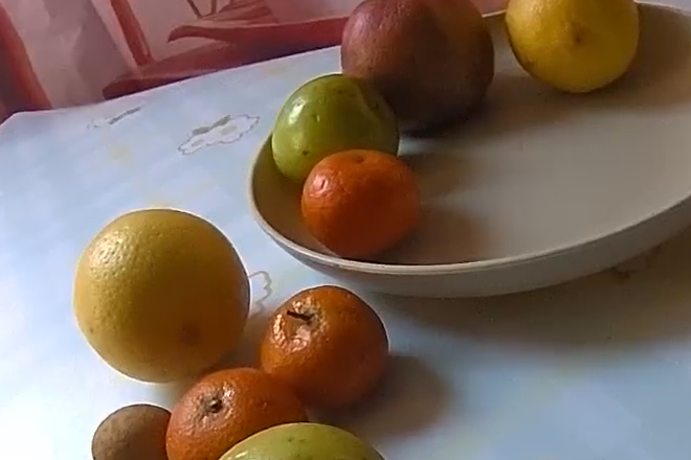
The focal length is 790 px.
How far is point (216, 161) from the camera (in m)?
0.393
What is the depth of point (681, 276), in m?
0.211
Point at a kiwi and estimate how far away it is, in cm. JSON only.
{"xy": [128, 447], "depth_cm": 20.9}
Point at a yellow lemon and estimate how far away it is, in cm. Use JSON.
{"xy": [571, 19], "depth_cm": 27.1}
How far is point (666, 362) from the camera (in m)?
0.190
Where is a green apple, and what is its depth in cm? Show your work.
Pixel: (332, 113)
Opposite edges: (271, 141), (386, 106)
Apparent size = √((386 - 271)² + (141 - 106)²) = 120 px
Actual size ≈ 4.6 cm
Depth = focal length × actual size / apparent size = 790 × 4.6 / 120 = 30.3 cm
